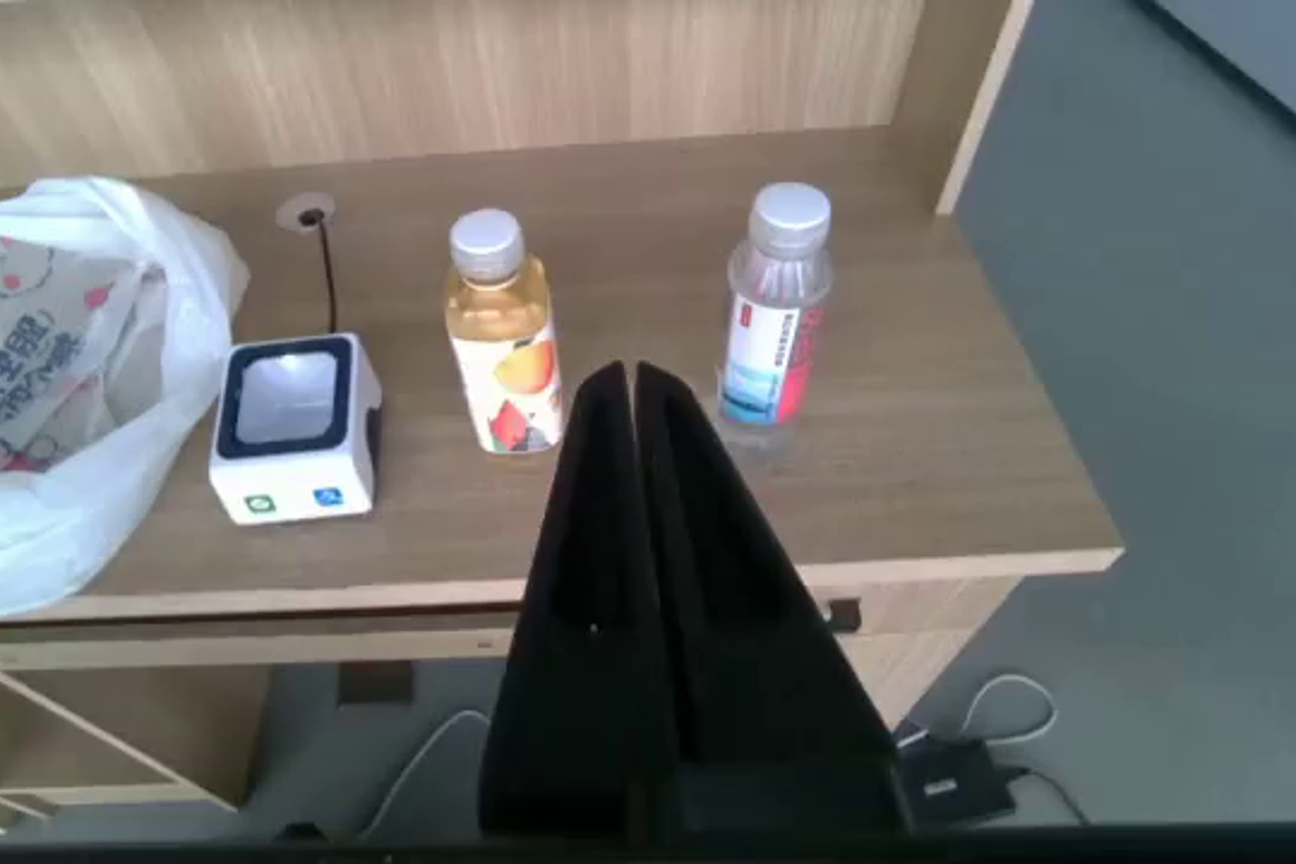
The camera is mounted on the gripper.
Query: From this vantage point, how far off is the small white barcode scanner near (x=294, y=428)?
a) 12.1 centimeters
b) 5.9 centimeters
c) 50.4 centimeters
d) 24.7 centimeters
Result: c
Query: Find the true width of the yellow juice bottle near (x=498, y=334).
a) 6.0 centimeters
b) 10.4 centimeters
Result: a
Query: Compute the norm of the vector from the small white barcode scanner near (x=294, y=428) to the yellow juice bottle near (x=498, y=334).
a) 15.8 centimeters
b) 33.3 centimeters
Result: a
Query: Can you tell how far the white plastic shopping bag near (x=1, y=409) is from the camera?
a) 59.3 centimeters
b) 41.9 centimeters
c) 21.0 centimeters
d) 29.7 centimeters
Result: a
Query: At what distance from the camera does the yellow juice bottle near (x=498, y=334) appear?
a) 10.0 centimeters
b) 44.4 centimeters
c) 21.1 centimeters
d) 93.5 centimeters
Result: b
